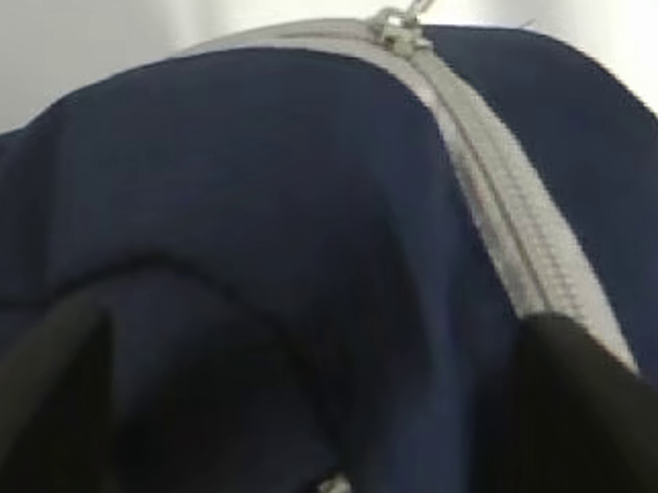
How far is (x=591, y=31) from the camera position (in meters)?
0.50

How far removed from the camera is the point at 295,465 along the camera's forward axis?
0.11 metres

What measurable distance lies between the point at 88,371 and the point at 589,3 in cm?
45.1

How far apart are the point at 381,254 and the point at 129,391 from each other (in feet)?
0.11

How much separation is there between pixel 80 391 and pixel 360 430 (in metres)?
0.03

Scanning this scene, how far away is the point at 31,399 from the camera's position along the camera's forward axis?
0.304 feet

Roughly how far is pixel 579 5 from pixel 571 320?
16.19 inches

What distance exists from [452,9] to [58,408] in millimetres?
376

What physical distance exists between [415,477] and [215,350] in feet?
0.09

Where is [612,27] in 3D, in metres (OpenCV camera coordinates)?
(0.145, -0.112, 0.514)

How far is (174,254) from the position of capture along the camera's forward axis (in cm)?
12.3

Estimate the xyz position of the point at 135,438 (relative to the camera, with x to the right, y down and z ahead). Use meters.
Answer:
(-0.022, 0.022, 0.116)

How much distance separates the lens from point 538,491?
0.367 feet

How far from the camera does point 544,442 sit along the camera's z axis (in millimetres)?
109

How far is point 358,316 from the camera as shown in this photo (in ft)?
0.39

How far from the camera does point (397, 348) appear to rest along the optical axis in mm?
118

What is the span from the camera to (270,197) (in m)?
0.12

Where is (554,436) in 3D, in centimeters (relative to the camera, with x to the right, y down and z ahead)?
(2.3, 1.9, 10.5)
